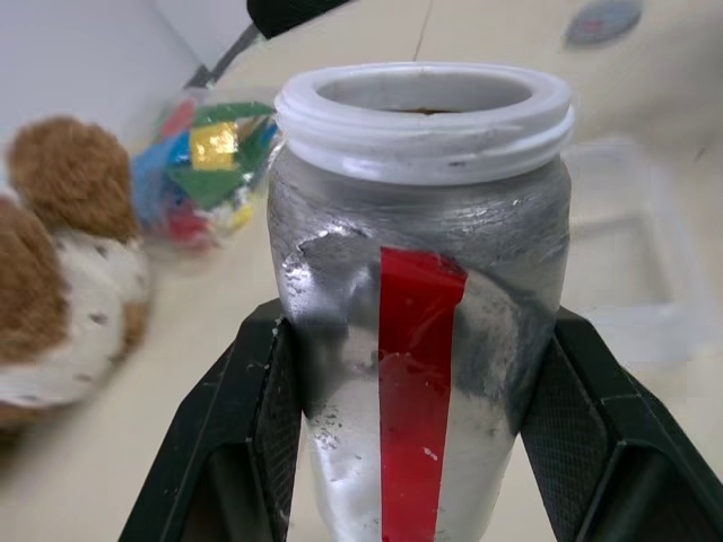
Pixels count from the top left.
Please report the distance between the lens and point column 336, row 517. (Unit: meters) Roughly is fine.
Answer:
0.10 metres
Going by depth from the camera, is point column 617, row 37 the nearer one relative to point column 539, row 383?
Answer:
No
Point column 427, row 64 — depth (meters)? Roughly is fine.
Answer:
0.08 metres
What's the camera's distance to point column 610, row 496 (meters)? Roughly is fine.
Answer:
0.06 metres
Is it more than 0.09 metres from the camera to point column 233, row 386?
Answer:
No
